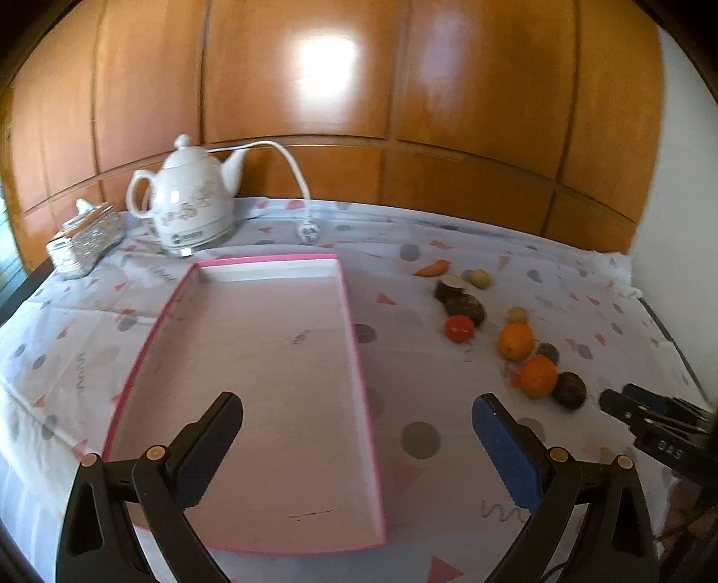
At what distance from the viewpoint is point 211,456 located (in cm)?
7.4

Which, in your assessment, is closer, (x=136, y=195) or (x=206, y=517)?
(x=206, y=517)

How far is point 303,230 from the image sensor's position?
1.325 ft

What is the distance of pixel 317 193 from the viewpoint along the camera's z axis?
49.4 cm

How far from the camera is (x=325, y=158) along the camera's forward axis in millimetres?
452

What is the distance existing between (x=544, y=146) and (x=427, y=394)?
54.9 cm

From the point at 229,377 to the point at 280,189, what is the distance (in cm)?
40.9

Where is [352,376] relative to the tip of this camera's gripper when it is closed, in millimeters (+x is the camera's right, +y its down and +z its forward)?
(-2, 13, 74)

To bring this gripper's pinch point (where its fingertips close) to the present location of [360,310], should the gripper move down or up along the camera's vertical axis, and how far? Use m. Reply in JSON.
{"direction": "up", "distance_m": 0.037}

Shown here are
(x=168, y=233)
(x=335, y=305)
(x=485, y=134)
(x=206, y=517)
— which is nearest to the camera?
(x=206, y=517)

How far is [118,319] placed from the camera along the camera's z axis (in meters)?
0.249

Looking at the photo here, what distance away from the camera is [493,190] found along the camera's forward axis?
46.8 cm

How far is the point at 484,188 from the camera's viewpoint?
1.535ft

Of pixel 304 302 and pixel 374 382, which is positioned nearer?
pixel 374 382

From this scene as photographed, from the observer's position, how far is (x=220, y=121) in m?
0.390

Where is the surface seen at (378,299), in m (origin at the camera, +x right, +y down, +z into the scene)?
(0.024, -0.015, 0.309)

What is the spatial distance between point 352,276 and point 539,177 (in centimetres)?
46.7

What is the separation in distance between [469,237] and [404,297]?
248 mm

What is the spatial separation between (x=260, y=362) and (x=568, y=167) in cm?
67.7

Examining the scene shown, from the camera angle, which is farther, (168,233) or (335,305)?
(168,233)

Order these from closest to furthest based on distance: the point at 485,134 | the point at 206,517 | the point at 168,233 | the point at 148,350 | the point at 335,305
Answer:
the point at 206,517 < the point at 148,350 < the point at 335,305 < the point at 168,233 < the point at 485,134

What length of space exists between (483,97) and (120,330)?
669 mm

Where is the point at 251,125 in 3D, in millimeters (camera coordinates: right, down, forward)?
(-196, -351, 402)

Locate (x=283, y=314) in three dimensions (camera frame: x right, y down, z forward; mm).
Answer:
(-73, 2, 272)

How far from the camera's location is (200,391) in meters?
0.191

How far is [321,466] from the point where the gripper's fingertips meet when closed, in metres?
0.074

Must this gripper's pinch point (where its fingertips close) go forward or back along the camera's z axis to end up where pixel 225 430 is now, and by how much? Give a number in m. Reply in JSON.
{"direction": "back", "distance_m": 0.045}
